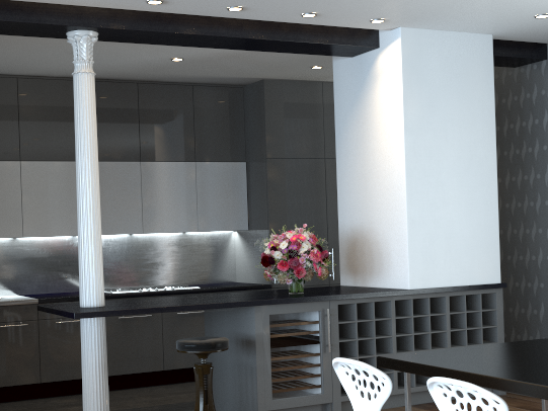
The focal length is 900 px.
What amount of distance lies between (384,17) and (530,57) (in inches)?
78.3

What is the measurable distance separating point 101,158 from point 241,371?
3.01 m

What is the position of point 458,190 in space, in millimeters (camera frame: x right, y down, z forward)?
(1486, -115, 7382)

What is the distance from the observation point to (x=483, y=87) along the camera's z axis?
24.8 feet

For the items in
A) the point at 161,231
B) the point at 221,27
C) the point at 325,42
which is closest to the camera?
the point at 221,27

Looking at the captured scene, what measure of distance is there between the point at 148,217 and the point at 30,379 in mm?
2005

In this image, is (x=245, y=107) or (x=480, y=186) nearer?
(x=480, y=186)

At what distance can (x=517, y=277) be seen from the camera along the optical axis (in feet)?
28.3

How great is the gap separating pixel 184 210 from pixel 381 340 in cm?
281

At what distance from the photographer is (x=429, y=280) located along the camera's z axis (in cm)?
721

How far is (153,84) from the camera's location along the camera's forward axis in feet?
29.6

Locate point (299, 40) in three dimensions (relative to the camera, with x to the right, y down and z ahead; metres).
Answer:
(0.19, -1.27, 7.06)

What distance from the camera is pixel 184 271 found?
9482mm

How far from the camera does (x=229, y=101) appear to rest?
9.42m

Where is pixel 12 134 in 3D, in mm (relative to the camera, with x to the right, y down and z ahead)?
(-2444, -669, 8310)

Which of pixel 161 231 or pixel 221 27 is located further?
pixel 161 231

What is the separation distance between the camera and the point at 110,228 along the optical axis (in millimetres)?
8727

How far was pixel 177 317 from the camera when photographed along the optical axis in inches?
337

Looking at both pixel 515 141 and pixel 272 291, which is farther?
pixel 515 141

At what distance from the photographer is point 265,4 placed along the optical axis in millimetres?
6283

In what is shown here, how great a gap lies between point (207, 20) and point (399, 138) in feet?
5.83

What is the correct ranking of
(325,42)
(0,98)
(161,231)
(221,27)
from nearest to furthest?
(221,27) → (325,42) → (0,98) → (161,231)

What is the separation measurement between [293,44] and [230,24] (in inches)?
23.4
